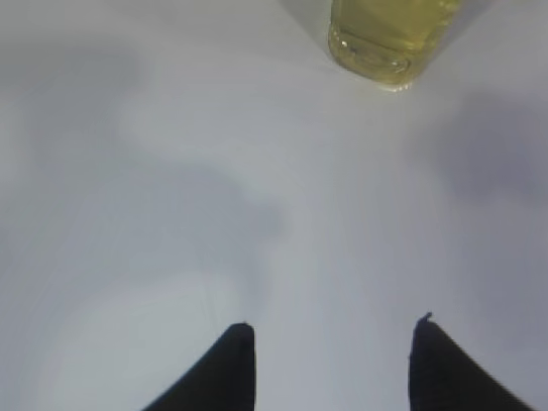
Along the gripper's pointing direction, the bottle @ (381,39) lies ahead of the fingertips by 19.3 centimetres.
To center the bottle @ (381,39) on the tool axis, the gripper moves 2.9 centimetres right and 7.0 centimetres up.
